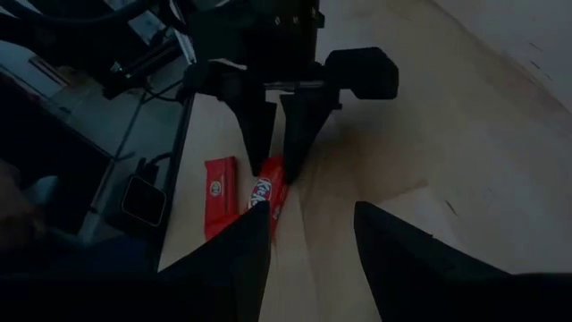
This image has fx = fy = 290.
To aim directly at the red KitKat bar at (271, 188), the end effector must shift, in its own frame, down.
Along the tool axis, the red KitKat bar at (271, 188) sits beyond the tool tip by 123 mm.
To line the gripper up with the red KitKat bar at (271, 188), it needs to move 26 mm left.
